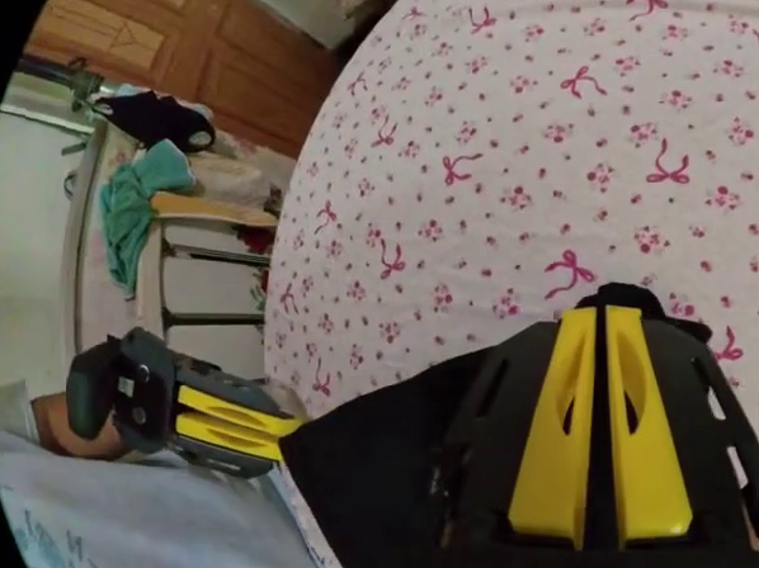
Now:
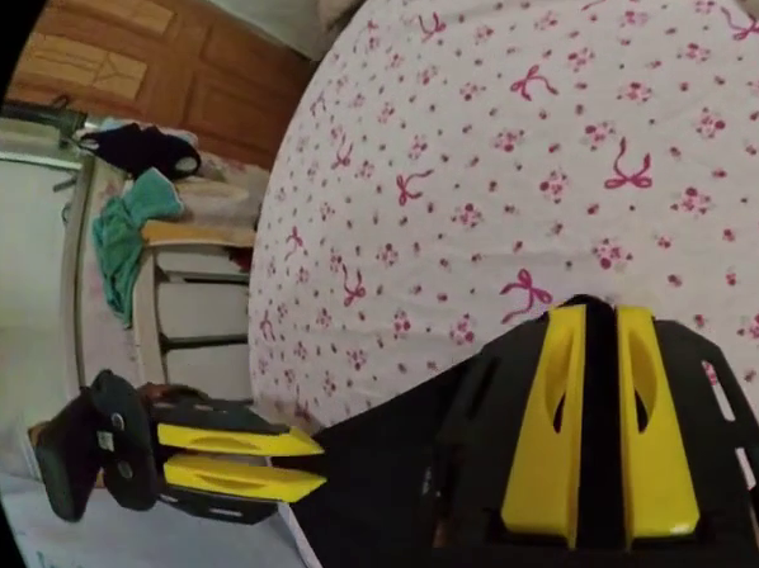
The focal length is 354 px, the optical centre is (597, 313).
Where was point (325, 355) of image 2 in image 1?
[354, 328]
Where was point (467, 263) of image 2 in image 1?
[514, 241]
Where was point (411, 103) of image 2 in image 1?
[460, 90]
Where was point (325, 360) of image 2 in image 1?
[354, 333]
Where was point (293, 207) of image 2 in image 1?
[327, 182]
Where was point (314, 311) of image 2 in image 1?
[345, 283]
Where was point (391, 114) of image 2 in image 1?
[439, 99]
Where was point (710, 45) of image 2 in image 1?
[743, 62]
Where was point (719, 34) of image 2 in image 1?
[751, 54]
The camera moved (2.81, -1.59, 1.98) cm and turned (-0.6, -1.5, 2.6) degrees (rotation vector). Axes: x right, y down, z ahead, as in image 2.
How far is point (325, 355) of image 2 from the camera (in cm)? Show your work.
Match in image 1: (354, 328)
Lens distortion: too large to triangulate
Depth ≈ 22.9 cm
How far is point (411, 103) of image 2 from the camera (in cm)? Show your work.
Match in image 1: (460, 90)
Lens distortion: too large to triangulate
Depth ≈ 21.4 cm
